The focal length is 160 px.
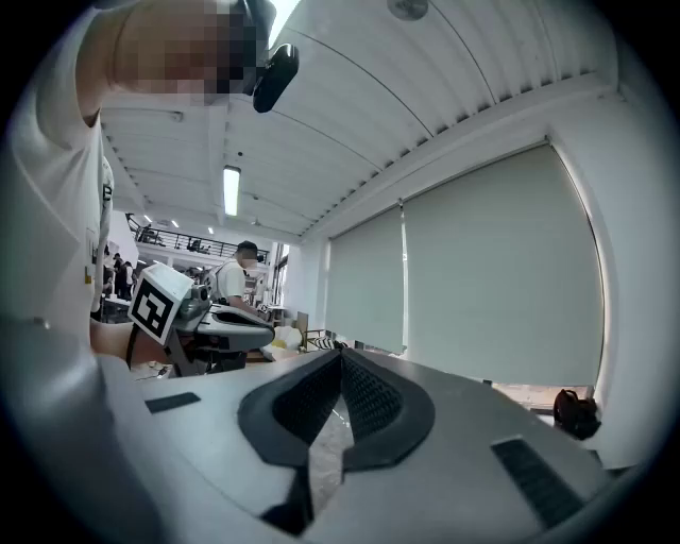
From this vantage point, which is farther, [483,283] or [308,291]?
[308,291]

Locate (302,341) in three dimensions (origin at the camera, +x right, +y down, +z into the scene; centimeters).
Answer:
(-77.9, 137.6, 285.4)

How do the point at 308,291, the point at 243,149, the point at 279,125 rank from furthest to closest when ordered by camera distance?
the point at 308,291, the point at 243,149, the point at 279,125

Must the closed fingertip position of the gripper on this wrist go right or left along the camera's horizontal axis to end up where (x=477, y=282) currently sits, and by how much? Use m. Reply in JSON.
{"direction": "right", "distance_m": 1.117}

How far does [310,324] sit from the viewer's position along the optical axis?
9.985 ft

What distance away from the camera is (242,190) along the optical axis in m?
2.18

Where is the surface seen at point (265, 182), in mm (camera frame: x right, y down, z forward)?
(-1137, -1268, 2038)

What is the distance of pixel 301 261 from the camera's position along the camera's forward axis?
3.88 meters

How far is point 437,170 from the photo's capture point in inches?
53.78

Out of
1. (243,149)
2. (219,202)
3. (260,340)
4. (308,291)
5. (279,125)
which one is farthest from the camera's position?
(308,291)

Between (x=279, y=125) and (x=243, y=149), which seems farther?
(x=243, y=149)

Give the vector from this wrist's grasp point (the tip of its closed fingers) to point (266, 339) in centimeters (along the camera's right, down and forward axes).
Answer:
(-9.1, 3.6, 7.7)

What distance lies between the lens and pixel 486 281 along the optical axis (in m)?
1.04

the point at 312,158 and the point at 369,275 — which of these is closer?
the point at 312,158

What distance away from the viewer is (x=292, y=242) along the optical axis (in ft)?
12.82

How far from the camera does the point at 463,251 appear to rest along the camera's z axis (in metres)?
1.23

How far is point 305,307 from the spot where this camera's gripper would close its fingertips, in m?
3.40

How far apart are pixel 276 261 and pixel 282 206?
253.2cm

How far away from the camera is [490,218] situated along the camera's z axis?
1.05 metres

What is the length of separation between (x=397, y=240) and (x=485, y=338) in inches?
53.51

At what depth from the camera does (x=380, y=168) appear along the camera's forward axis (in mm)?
1789

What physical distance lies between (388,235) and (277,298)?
13.120 ft

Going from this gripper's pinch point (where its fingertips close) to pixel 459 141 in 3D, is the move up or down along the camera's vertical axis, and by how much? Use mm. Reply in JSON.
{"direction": "up", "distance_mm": 1220}

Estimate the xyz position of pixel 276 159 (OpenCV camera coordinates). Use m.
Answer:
(-0.810, -1.334, 1.655)

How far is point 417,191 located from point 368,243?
0.98 meters

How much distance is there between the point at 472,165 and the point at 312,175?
1.86 meters

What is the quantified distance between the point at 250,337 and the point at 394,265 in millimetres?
1853
